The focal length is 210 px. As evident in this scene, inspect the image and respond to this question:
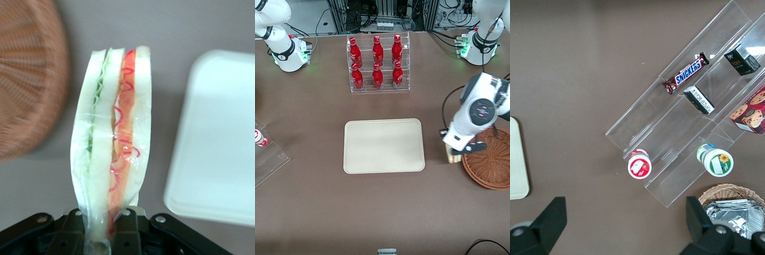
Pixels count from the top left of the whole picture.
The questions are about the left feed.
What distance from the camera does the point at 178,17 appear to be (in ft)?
0.87

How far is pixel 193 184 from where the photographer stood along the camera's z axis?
340 millimetres

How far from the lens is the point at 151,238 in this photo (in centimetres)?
10.6

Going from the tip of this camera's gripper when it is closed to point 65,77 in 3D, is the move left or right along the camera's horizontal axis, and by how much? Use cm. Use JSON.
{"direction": "left", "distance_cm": 6.2}

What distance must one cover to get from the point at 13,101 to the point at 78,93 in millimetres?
97

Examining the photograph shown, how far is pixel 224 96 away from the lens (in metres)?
0.29

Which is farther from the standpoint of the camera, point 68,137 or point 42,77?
point 68,137

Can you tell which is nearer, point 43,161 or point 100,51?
point 100,51

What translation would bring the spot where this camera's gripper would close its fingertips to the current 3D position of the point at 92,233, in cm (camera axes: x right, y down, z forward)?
(-0.4, 0.3, -5.2)

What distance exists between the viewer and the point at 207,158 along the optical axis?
1.065ft

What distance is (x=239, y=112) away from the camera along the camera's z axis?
0.30m

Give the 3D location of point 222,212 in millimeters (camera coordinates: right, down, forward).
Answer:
(164, 148, 356)

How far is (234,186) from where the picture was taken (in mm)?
337

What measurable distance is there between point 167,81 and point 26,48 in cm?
19.8

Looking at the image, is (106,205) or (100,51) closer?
(106,205)

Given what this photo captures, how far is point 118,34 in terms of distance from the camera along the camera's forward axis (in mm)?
274

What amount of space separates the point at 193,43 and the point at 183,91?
0.208 feet

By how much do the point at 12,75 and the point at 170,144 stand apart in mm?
254

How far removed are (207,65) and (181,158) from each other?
0.14 m

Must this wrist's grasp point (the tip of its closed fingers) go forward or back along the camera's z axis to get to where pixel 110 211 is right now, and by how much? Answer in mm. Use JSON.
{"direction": "back", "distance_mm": 50}

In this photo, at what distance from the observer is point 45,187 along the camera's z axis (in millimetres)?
358

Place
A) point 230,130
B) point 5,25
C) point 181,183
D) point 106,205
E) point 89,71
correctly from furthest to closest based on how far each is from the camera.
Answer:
1. point 181,183
2. point 230,130
3. point 5,25
4. point 89,71
5. point 106,205

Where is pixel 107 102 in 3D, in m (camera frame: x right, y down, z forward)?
(-0.012, -0.015, 0.129)

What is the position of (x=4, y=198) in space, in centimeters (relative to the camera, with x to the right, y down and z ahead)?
(-22.4, 13.0, 37.0)

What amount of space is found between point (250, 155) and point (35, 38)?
35.4 cm

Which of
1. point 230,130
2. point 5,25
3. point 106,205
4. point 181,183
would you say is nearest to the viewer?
point 106,205

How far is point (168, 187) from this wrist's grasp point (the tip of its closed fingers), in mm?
206
